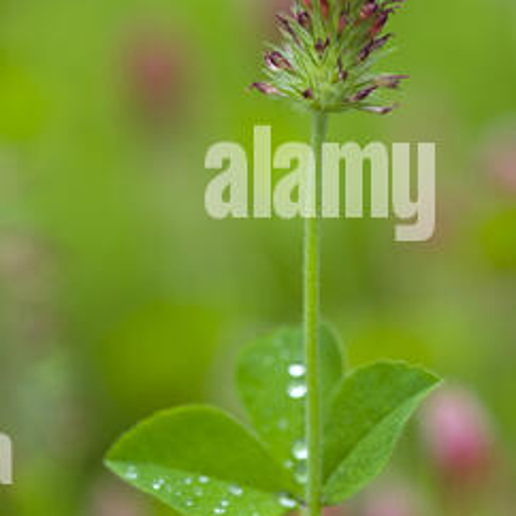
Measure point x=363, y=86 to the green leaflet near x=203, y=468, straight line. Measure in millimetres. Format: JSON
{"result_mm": 54}
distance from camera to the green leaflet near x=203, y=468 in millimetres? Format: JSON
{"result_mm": 248}
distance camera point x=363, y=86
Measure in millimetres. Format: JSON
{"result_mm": 228}
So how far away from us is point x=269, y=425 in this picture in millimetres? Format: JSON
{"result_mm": 251}
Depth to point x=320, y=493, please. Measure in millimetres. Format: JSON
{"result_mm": 238}
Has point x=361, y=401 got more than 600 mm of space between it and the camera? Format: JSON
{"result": false}
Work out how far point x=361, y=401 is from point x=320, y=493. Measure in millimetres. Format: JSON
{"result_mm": 13}
